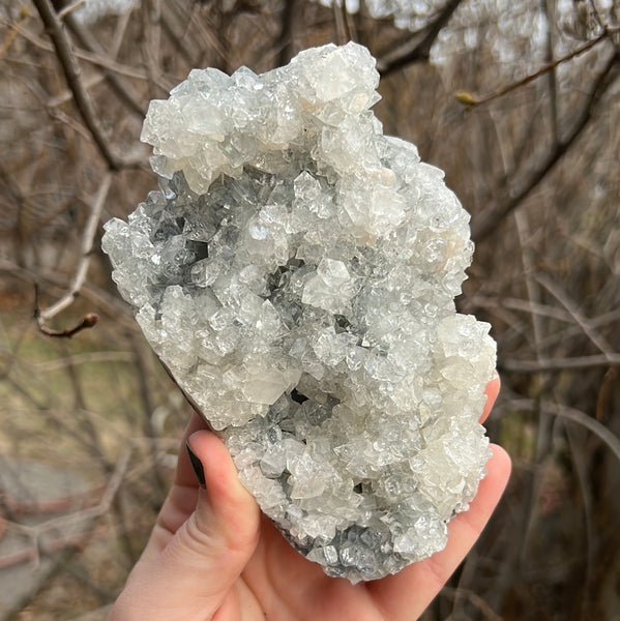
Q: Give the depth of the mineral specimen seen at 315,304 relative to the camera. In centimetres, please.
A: Roughly 24.6 centimetres
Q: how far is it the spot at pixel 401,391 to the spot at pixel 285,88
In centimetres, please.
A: Roughly 8.9 centimetres
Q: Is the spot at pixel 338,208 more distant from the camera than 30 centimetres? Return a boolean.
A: False
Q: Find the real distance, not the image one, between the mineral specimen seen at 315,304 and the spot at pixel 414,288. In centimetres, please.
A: Roughly 3.5 centimetres
